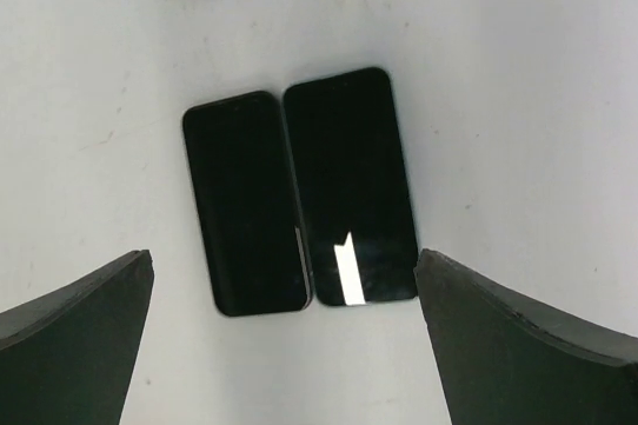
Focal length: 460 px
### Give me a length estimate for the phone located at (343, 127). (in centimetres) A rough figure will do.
around 14 cm

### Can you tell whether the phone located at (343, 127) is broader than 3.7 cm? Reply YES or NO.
YES.

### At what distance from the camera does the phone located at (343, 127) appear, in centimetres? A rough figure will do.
It's roughly 29 cm from the lens.

